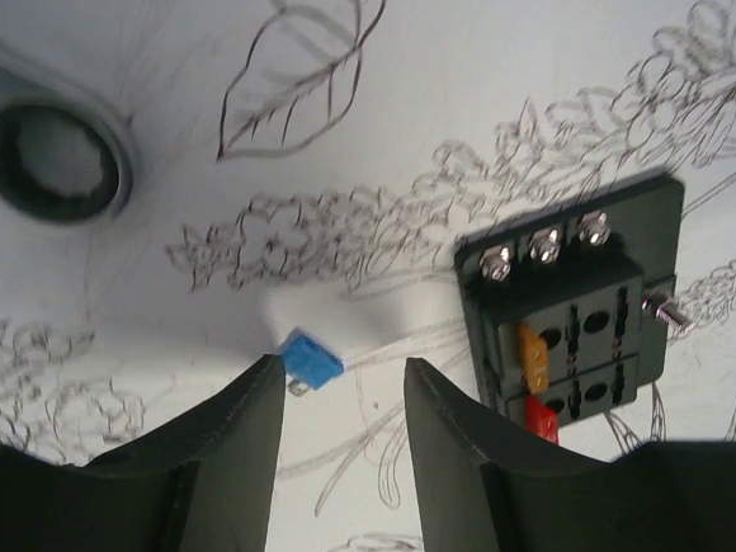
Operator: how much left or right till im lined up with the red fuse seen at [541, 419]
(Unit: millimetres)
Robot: right: 64
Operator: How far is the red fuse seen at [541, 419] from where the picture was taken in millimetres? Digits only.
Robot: 149
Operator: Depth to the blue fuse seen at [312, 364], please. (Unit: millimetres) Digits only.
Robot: 158
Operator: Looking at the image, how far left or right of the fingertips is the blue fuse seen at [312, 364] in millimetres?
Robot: left: 5
